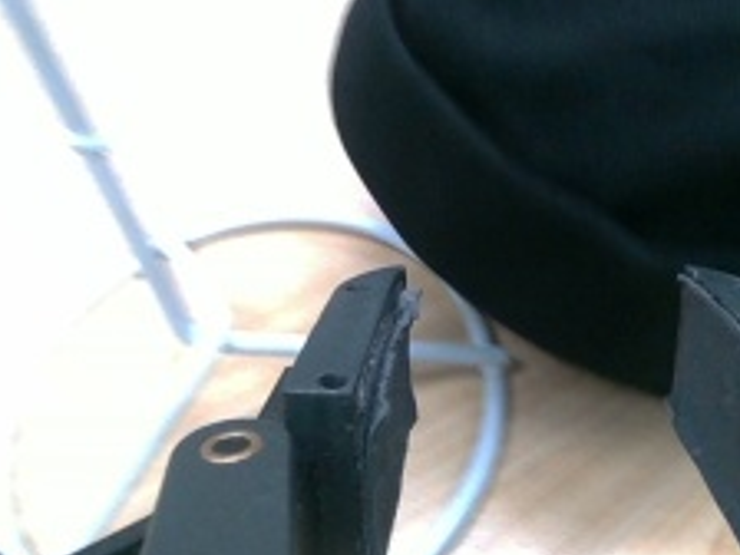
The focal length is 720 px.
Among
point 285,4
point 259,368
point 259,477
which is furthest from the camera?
point 285,4

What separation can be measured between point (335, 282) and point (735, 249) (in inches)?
4.99

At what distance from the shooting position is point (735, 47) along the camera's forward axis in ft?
0.392

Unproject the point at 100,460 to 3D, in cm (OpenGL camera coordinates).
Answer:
(-6.9, -4.8, -19.8)

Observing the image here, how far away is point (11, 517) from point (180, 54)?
0.204m

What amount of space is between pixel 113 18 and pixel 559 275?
11.06 inches

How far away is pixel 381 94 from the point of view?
0.145m

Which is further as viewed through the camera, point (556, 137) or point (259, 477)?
point (556, 137)

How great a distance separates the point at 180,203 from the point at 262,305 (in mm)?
58

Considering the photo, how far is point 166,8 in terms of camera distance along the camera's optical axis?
1.136 ft

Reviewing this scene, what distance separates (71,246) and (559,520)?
17.9cm

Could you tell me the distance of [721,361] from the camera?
7.9 centimetres

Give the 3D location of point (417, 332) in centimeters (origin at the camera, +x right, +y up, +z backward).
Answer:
(1.5, -1.6, -21.2)

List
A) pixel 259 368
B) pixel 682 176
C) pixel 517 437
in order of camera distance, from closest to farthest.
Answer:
pixel 682 176, pixel 517 437, pixel 259 368

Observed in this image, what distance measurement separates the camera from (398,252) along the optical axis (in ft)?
0.767

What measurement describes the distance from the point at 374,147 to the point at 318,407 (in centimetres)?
9.0

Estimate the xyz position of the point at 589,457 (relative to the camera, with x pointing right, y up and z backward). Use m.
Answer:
(0.057, -0.047, -0.179)

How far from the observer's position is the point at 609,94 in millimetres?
127

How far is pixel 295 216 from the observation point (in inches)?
9.67

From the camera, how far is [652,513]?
0.168 m

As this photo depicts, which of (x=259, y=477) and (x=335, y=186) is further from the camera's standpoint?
(x=335, y=186)

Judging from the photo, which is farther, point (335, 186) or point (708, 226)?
point (335, 186)

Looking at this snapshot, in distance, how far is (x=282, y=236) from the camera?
24.3 centimetres
